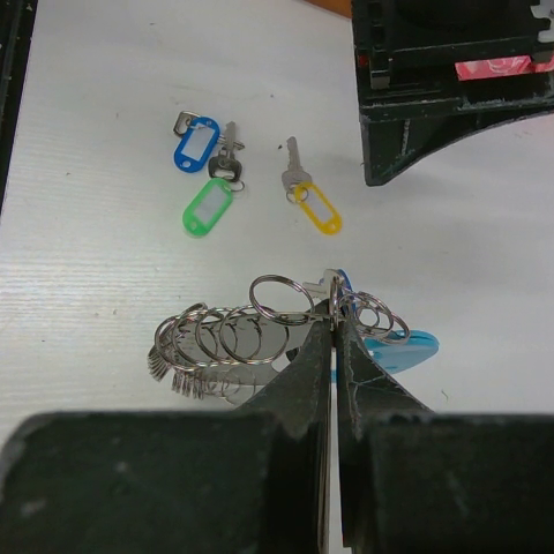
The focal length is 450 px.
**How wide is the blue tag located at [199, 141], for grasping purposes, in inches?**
1.0 in

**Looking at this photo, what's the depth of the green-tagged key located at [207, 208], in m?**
0.320 m

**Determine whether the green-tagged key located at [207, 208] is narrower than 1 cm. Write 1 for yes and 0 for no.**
0

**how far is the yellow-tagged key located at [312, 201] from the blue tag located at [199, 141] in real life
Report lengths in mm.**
96 mm

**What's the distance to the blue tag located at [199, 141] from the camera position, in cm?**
33.6 cm

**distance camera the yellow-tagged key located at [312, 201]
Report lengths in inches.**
14.2 in

